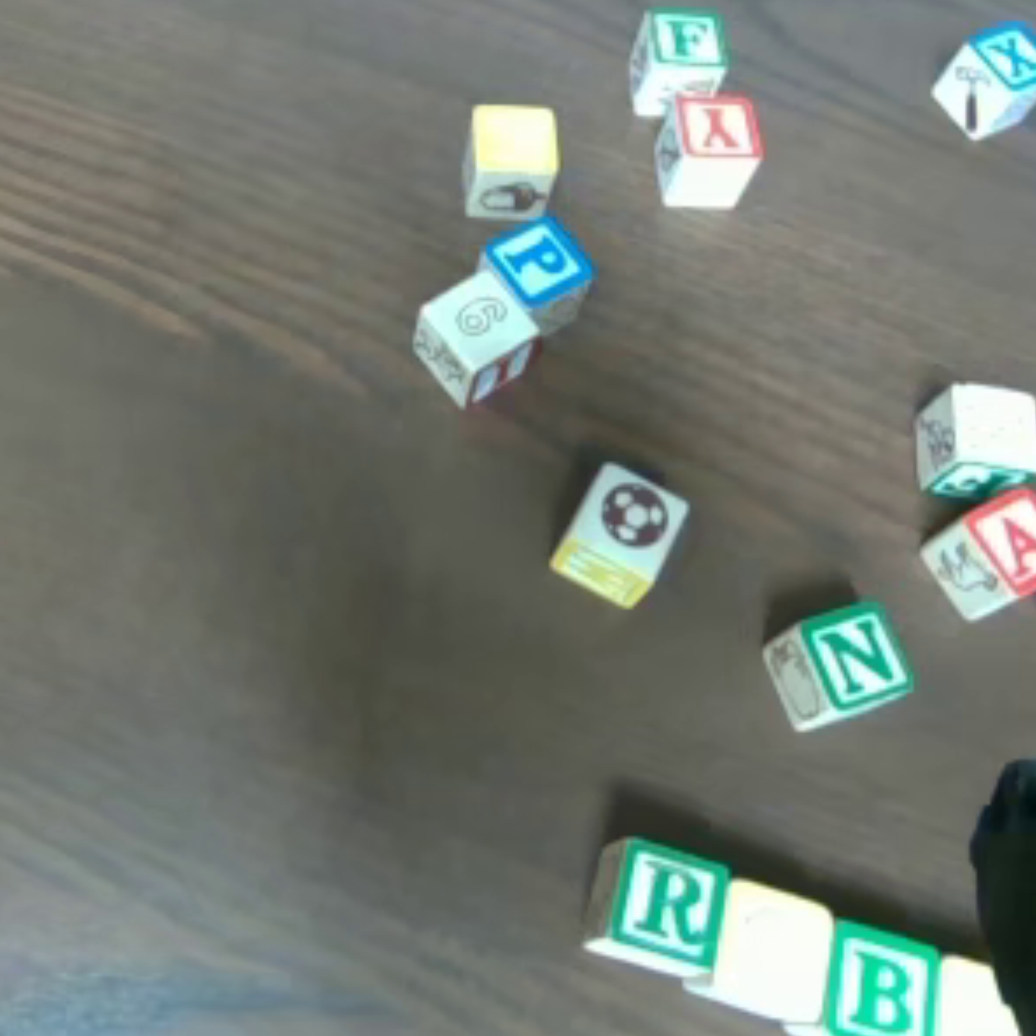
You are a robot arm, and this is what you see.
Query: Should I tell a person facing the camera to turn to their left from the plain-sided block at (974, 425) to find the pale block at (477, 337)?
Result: No
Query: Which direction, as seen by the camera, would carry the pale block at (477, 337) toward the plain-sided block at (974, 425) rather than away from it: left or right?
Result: Right
